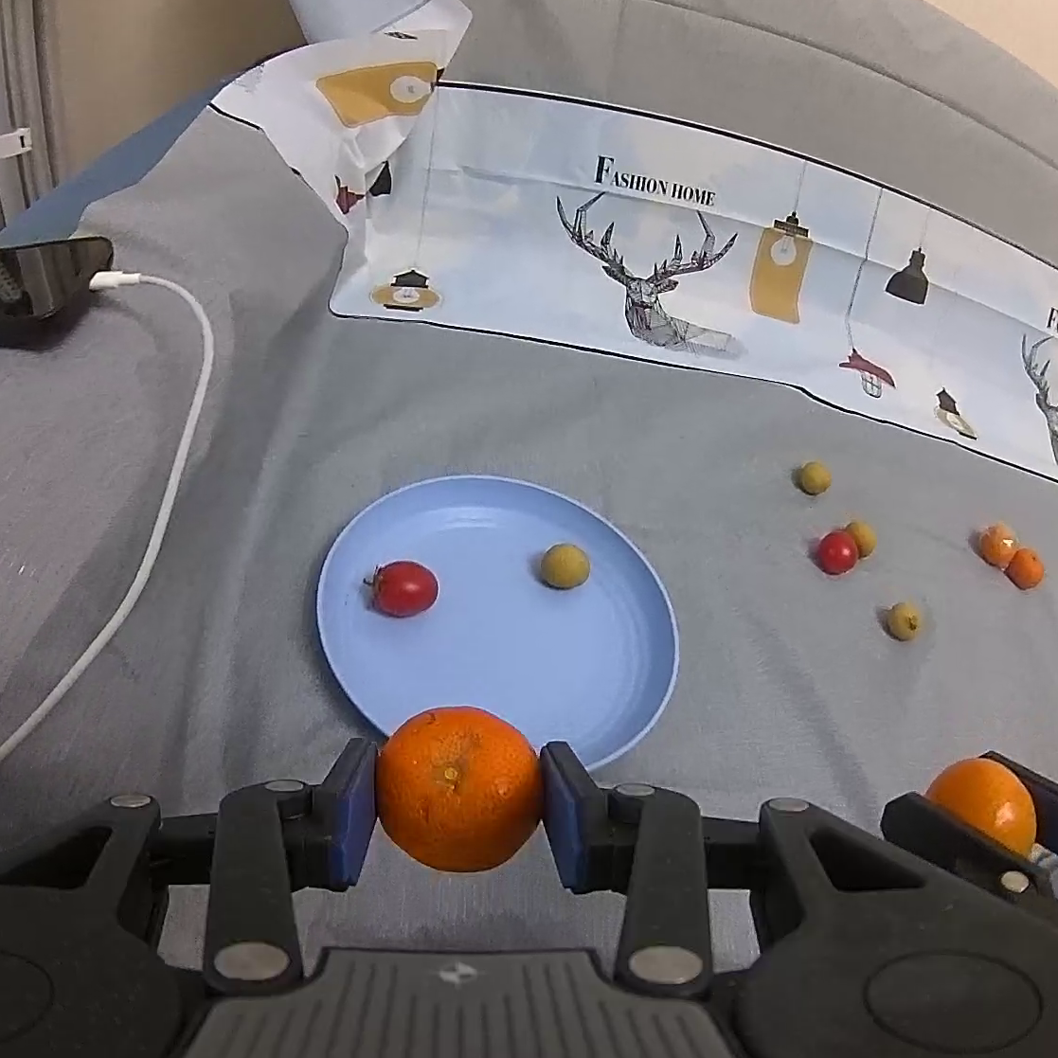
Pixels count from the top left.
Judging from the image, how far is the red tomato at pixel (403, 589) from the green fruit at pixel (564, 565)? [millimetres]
The distance is about 97 millimetres.

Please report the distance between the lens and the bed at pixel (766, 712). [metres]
About 0.389 metres.

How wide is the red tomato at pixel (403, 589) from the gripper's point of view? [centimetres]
Close to 3.6 centimetres.

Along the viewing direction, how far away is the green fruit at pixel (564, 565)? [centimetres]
About 40.6 centimetres from the camera.

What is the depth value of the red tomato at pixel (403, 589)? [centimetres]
I'd estimate 37.2 centimetres.

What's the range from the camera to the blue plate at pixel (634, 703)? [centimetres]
The blue plate at pixel (634, 703) sits about 36.6 centimetres away.

